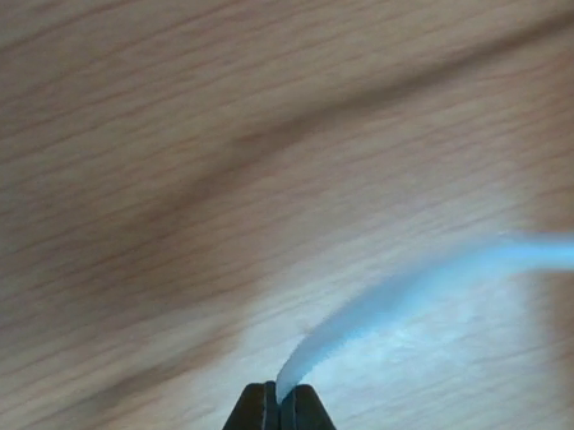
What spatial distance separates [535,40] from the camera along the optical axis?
0.120m

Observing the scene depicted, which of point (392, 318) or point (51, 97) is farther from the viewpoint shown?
point (392, 318)

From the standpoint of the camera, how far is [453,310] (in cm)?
13.1

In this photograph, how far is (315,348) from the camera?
5.01 inches

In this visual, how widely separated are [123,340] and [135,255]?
0.022 meters

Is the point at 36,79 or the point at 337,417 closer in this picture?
the point at 36,79

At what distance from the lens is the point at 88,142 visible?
0.109 meters

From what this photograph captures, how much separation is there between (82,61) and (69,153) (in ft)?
0.065

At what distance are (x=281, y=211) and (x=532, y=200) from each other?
0.065 meters

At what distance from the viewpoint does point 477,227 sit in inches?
5.03

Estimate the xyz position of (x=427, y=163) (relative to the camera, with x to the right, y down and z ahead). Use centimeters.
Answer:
(3.4, -1.2, 12.2)

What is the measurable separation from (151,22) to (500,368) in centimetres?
12.5

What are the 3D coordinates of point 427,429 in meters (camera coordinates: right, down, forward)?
(0.039, 0.060, 0.138)

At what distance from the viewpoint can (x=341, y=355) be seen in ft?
0.422

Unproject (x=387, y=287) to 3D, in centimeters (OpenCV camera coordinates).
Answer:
(2.5, 1.9, 12.7)

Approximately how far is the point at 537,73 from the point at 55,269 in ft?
0.405

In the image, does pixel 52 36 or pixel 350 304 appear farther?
pixel 350 304

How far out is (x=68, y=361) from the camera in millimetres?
118

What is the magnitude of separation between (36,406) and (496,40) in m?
0.142

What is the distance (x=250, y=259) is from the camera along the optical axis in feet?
0.394

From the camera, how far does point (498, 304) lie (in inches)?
5.23
